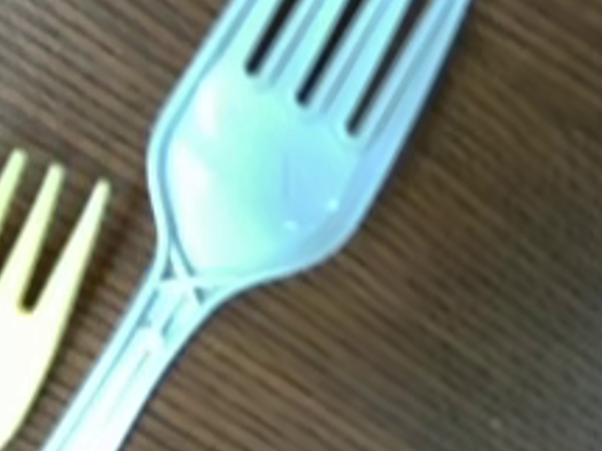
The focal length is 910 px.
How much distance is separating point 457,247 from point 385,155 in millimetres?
17

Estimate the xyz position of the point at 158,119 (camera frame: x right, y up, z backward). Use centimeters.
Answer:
(-1.9, 1.4, -12.0)

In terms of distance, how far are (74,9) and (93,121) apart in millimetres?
14

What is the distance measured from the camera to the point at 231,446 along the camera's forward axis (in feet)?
0.443

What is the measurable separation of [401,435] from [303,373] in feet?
0.059

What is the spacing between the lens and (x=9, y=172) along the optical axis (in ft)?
0.396

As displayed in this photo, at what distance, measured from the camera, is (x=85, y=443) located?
0.132 meters

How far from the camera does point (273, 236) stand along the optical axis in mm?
124

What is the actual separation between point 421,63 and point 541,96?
17 millimetres

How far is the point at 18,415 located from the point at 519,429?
74mm

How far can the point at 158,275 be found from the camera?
4.96 inches

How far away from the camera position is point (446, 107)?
123 mm

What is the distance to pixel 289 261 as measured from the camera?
125 millimetres

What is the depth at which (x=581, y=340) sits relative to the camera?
0.438 ft

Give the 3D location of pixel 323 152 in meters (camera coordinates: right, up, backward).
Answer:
(0.003, 0.009, -0.121)

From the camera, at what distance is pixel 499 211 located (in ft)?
0.417

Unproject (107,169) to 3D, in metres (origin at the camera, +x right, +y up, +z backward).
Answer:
(-0.026, 0.007, -0.122)
